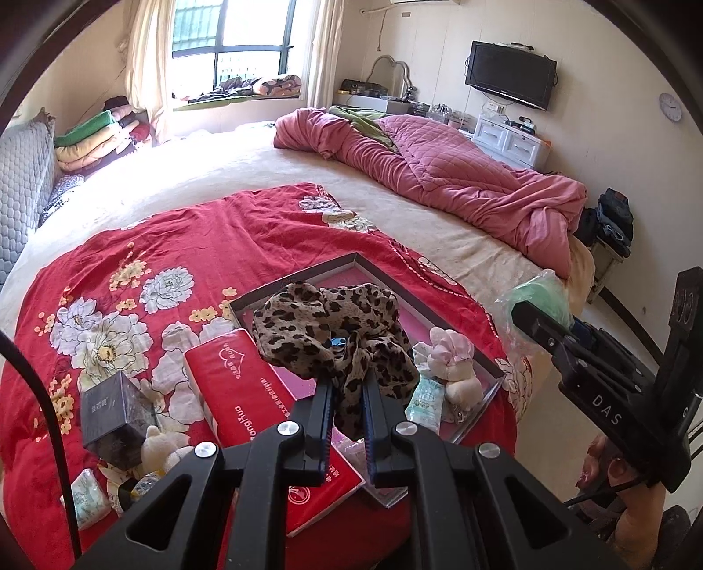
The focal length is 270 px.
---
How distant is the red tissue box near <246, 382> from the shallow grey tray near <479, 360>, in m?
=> 0.285 metres.
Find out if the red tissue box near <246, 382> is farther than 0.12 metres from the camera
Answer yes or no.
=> Yes.
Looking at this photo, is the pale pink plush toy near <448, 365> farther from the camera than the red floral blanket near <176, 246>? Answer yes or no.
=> No.
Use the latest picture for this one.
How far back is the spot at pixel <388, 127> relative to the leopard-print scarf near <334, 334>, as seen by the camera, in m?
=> 0.833 metres.
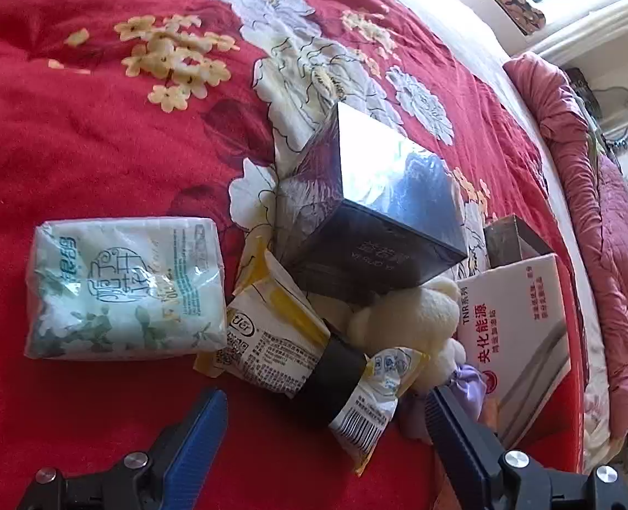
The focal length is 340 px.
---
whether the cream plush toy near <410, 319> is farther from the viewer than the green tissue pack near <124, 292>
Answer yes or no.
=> Yes.
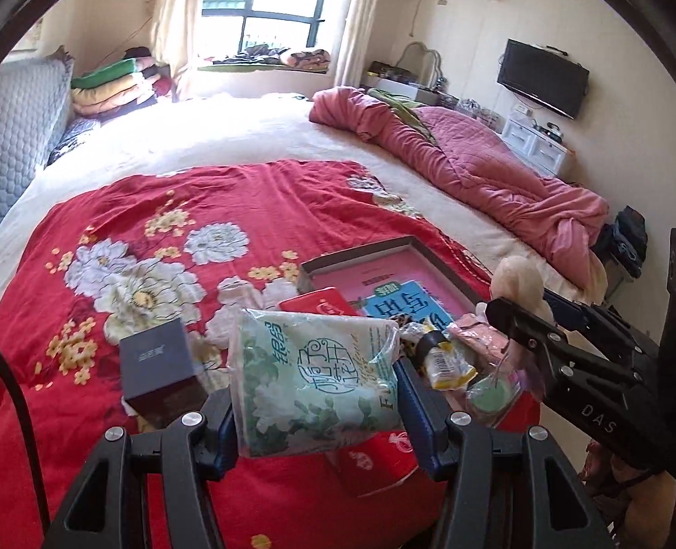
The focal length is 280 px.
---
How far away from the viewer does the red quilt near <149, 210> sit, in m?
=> 0.434 metres.
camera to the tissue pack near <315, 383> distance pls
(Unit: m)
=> 0.088 metres.
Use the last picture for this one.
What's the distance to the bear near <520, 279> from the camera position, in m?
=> 0.134 metres.
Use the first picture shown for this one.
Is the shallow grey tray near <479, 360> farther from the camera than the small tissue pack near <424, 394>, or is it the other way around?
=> The shallow grey tray.
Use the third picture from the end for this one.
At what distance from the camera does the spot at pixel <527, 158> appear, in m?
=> 1.372 metres.
